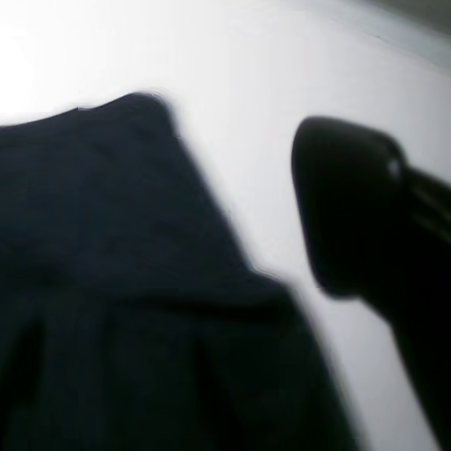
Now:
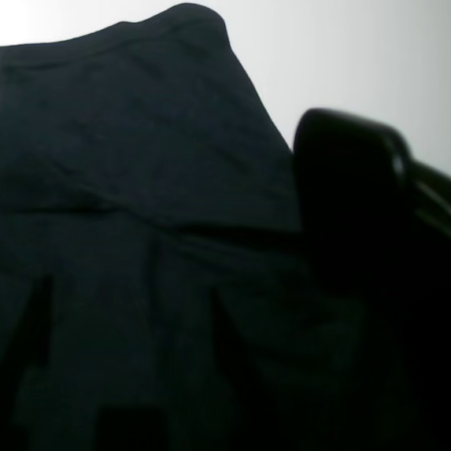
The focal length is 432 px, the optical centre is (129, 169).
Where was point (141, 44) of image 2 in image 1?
[95, 128]
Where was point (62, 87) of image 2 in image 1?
[21, 167]
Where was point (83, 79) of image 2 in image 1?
[41, 159]
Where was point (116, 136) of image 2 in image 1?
[71, 214]
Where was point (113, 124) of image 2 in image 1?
[68, 202]
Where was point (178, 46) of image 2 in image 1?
[131, 127]
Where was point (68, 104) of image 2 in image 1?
[26, 183]
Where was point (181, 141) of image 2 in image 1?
[132, 218]
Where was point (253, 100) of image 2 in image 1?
[199, 178]
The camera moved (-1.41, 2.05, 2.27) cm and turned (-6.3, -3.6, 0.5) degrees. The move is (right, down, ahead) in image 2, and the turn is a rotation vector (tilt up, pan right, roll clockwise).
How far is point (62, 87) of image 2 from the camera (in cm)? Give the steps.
Same point in image 1: (21, 167)
Lens distortion: small
With the camera's turn undone = (21, 167) rotated by (6.3, 3.6, -0.5) degrees = (49, 120)
Disparity in y = 120 - 87 = 33 px
Pixels from centre = 120 - 169 = -49 px
Depth = (focal length * move down - pixels from centre * move ahead) / disparity = (432 * 2.05 - (-49) * 2.27) / 33 = (885.6 - (-111.23)) / 33 = 996.83 / 33 = 30.2 cm
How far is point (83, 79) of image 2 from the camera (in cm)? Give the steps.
Same point in image 1: (41, 159)
Lens distortion: small
With the camera's turn undone = (41, 159) rotated by (6.3, 3.6, -0.5) degrees = (68, 112)
Disparity in y = 112 - 79 = 33 px
Pixels from centre = 112 - 169 = -57 px
Depth = (focal length * move down - pixels from centre * move ahead) / disparity = (432 * 2.05 - (-57) * 2.27) / 33 = (885.6 - (-129.39)) / 33 = 1014.99 / 33 = 30.8 cm
